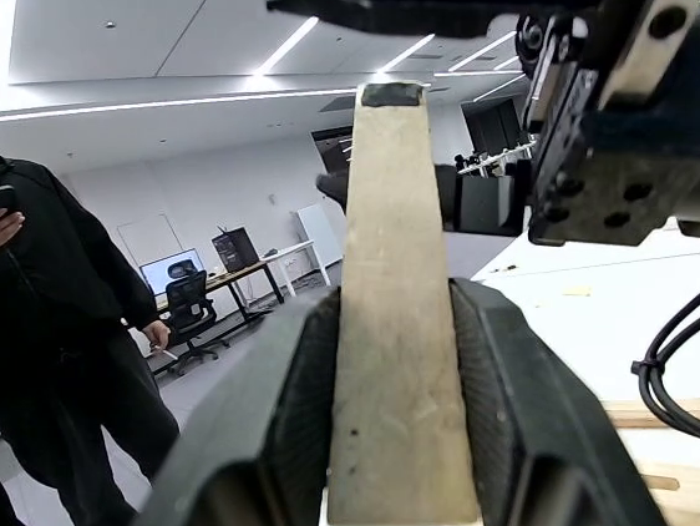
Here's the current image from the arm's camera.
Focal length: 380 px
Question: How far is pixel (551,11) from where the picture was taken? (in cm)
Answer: about 9.8 cm

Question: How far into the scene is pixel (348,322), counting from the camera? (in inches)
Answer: about 3.4 in

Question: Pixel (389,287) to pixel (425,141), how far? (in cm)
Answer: about 5.6 cm

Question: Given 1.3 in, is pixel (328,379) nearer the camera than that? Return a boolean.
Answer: false

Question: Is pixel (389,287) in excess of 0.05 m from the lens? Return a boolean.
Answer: true

